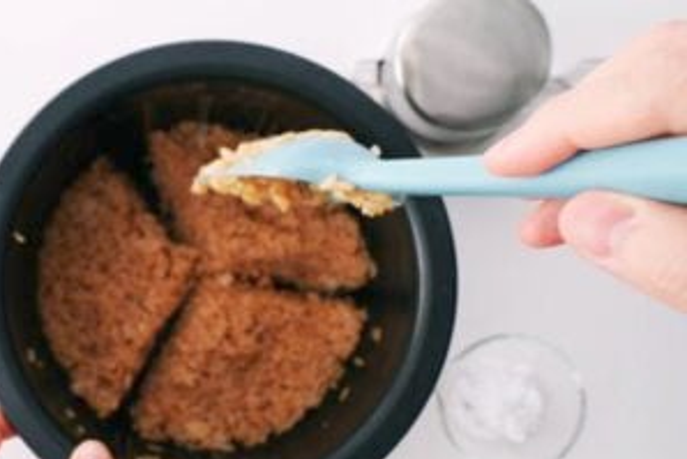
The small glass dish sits 891 mm from the camera.
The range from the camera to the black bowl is 828 mm.
